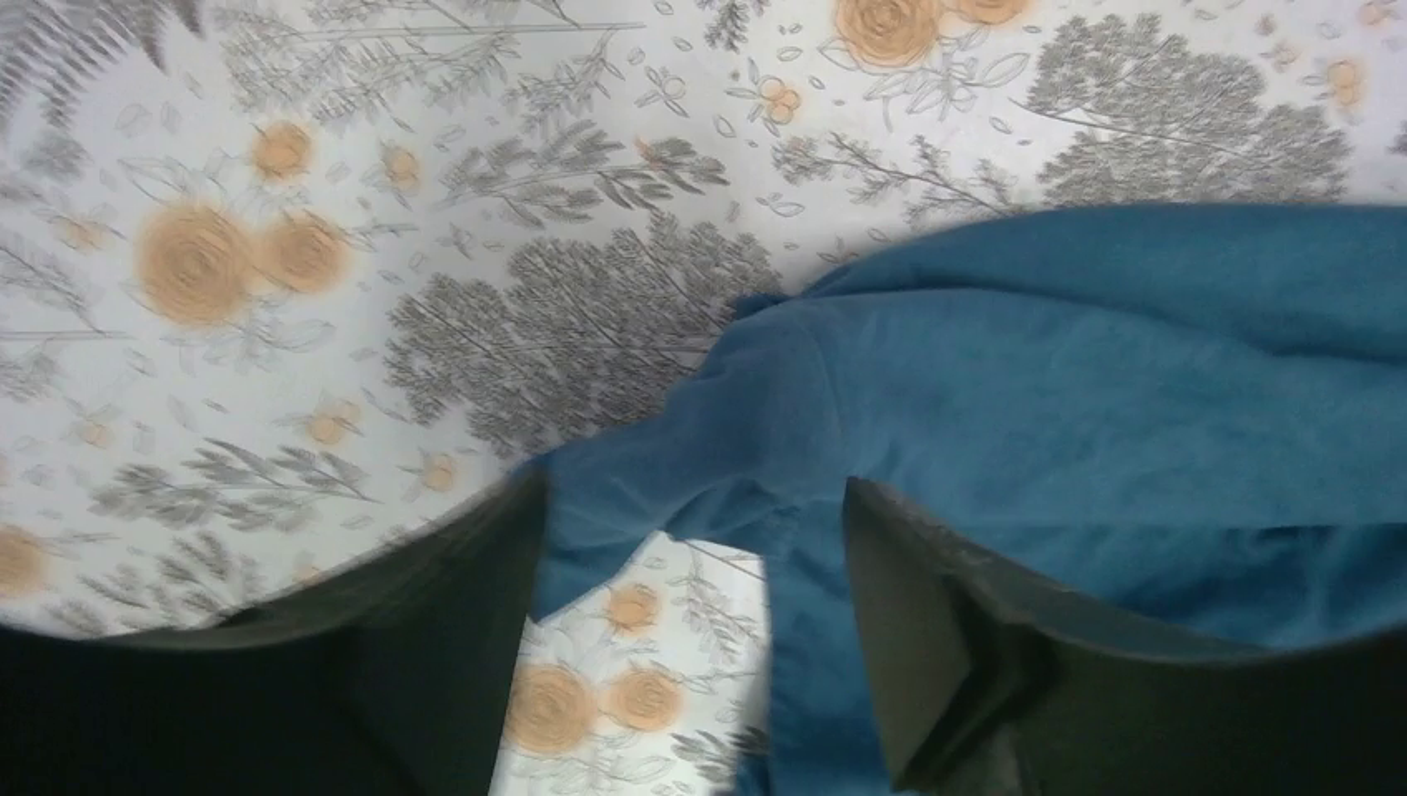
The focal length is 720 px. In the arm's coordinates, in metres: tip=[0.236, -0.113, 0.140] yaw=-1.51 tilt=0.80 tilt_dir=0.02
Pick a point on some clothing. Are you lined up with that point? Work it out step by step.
Clothing: at (1064, 383)
Spot straight below the gripper: (690, 446)
Gap right in the picture ≈ 0.142 m
Gap up in the picture ≈ 0.018 m
Picture right, in the arm's axes = (cos(yaw), sin(yaw)) = (cos(-1.51), sin(-1.51)) = (0.061, -0.998)
Picture up, in the arm's axes = (-sin(yaw), cos(yaw)) = (0.998, 0.061)
Move = gap right · picture right + gap up · picture up = 0.142 · (0.061, -0.998) + 0.018 · (0.998, 0.061) = (0.027, -0.141) m
Target = tip + move = (0.236, -0.113) + (0.027, -0.141) = (0.263, -0.254) m
Distance to move = √(0.027² + (-0.141)²) = 0.144 m
Lined up (within 0.02 m)? 0.144 ≥ 0.02, so no
